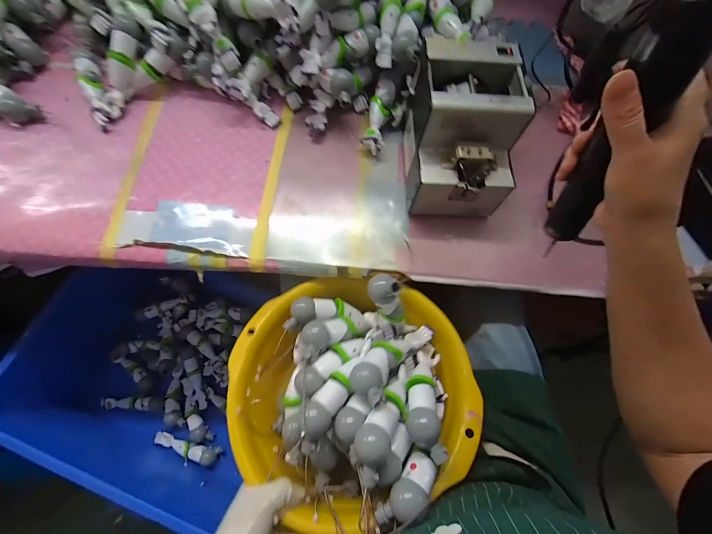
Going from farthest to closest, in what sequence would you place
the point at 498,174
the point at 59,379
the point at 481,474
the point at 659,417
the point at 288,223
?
the point at 59,379 → the point at 288,223 → the point at 498,174 → the point at 481,474 → the point at 659,417

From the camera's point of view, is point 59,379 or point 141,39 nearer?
point 141,39

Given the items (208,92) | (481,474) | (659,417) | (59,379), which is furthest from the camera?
(59,379)

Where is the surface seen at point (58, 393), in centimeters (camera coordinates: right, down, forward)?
(-63.5, 27.0, 66.1)

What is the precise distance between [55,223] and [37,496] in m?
1.050

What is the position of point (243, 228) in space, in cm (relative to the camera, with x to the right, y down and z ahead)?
(-15.8, -5.4, 43.7)

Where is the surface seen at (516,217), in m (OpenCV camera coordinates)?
(0.236, -0.073, 0.456)

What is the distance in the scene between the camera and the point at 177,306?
0.820 m

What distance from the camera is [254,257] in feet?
1.408

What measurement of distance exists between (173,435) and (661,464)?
2.815 feet

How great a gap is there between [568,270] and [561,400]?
0.233 metres

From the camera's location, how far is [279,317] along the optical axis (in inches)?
17.22

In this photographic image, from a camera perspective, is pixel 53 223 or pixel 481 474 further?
pixel 53 223

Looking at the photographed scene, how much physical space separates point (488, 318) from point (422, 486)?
0.969 feet

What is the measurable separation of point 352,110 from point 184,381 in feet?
2.462

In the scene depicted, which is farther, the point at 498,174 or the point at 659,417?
the point at 498,174

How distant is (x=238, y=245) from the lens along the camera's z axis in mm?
424

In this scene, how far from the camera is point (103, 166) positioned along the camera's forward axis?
46.8cm

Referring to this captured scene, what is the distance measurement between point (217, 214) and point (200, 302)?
1.560ft

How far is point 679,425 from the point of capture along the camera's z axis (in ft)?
0.873

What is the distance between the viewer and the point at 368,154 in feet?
1.621

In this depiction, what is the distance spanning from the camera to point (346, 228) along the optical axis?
1.496 feet

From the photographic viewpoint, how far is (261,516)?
11.41 inches
